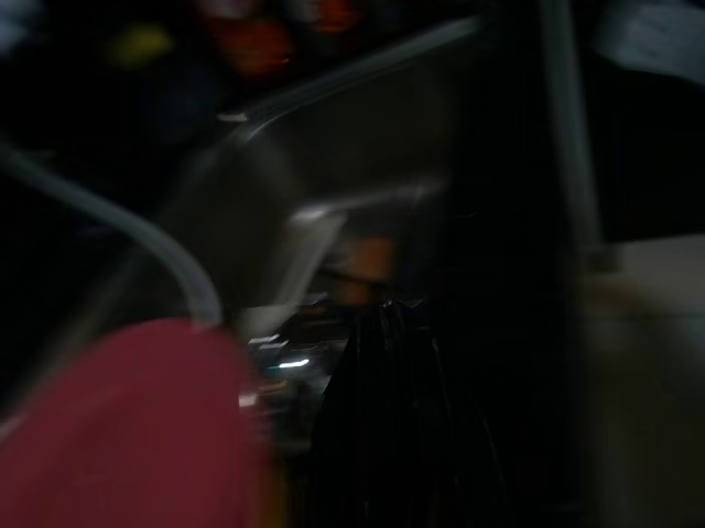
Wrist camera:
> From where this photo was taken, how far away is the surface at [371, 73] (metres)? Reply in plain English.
Approximately 0.564 meters.
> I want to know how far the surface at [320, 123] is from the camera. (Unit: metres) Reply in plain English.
Estimated at 0.631 meters.
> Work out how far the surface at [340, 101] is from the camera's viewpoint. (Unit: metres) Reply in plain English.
Depth: 0.599 meters.
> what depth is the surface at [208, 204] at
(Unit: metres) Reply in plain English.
Around 0.617 meters.
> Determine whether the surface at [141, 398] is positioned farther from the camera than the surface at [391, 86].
No
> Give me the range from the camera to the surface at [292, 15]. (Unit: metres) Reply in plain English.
0.618 meters or so.
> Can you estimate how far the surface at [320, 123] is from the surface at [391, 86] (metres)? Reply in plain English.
Roughly 0.120 meters.
